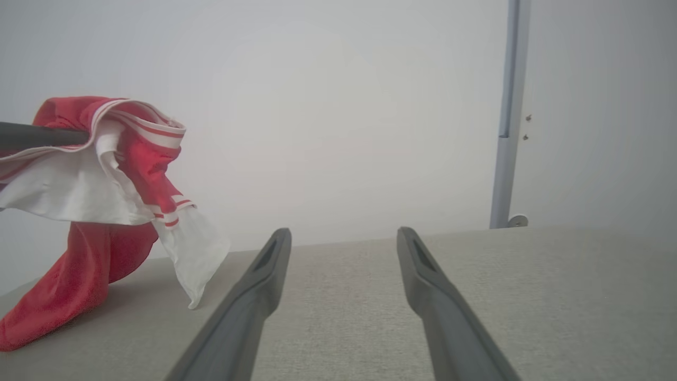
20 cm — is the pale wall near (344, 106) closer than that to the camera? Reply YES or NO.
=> NO
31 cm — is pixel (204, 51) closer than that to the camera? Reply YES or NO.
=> NO
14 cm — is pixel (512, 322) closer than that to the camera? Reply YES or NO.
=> NO
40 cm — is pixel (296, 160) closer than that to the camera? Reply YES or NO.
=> NO
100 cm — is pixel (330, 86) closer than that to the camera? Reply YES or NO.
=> YES
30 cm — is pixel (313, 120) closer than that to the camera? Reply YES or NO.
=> NO
